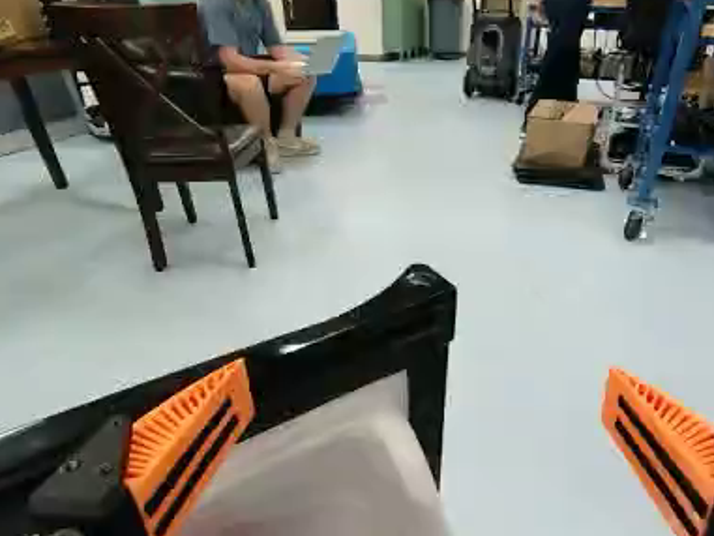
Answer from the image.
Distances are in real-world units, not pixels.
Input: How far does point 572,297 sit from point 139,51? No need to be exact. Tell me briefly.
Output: Estimated: 5 feet.
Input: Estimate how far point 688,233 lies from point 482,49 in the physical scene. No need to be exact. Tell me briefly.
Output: Straight line: 10 feet.
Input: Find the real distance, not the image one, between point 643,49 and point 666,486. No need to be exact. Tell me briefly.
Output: It's about 13 feet.
